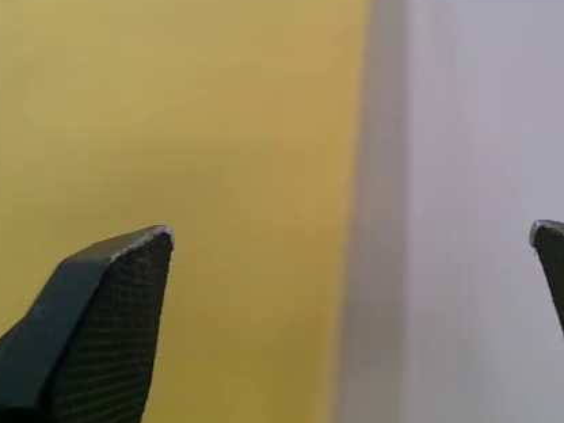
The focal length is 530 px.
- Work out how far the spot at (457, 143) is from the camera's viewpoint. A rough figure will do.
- 179 mm
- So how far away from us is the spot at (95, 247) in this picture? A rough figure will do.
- 85 mm
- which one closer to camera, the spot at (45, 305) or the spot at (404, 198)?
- the spot at (45, 305)
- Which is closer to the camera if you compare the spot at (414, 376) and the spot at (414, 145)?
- the spot at (414, 376)
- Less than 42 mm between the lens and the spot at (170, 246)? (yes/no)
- no
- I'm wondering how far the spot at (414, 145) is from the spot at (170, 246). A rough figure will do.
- 104 mm
